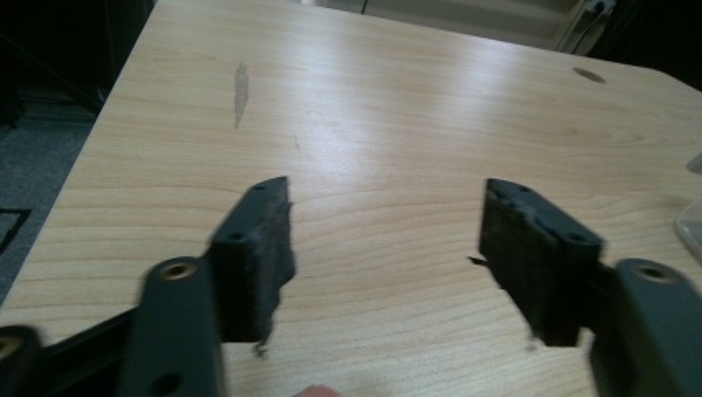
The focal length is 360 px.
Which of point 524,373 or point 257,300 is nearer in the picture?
point 257,300

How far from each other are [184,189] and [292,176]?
52 mm

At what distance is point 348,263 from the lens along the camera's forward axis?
155mm

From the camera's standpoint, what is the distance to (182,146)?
0.185 m

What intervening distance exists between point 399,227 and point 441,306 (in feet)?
0.147

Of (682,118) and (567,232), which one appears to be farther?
(682,118)

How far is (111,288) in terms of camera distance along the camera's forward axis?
123mm

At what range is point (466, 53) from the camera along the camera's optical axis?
0.433m

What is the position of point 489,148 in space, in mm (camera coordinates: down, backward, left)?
(-38, -266, -102)

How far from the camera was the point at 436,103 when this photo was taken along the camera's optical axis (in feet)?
0.991

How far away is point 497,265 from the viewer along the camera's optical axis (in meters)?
0.096

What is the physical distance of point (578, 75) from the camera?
1.617 feet

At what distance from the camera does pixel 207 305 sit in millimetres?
59

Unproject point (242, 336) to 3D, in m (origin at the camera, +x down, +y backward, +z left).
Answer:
(0.029, -0.077, 0.023)

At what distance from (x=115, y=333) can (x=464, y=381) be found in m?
0.113

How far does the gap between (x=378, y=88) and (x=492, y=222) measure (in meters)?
0.223
